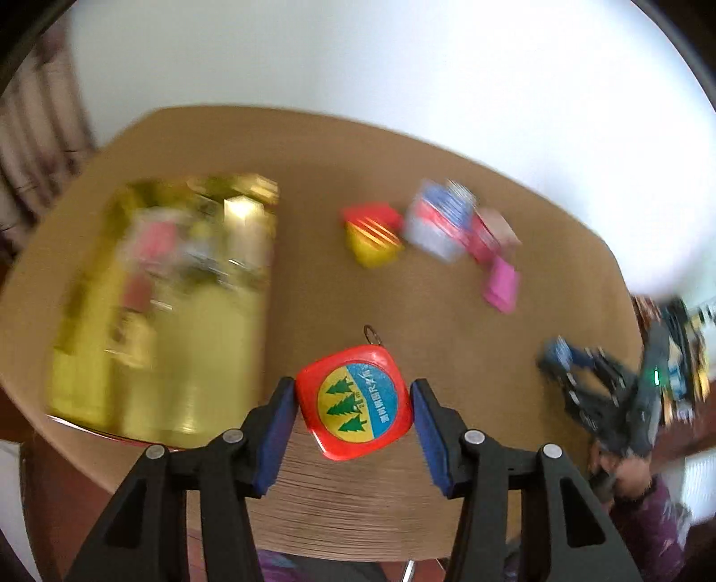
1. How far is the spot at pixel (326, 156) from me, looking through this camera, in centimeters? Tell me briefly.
The range from the camera to the spot at pixel (326, 156) is 32.5 cm.
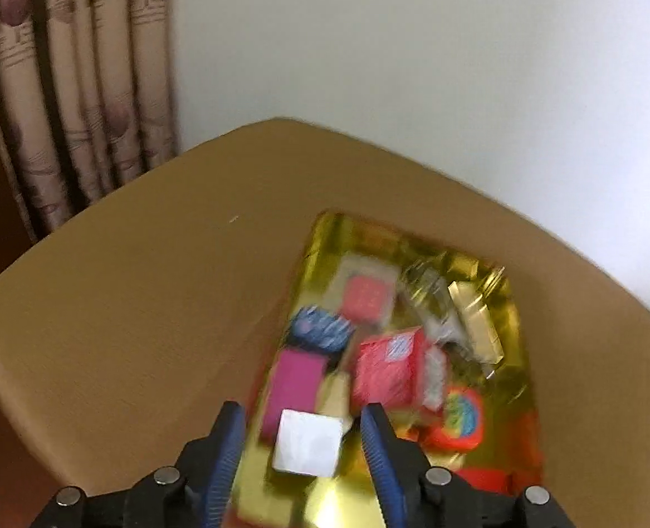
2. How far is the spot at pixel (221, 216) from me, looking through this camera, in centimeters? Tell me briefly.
The range from the camera to the spot at pixel (221, 216) is 33.2 cm.
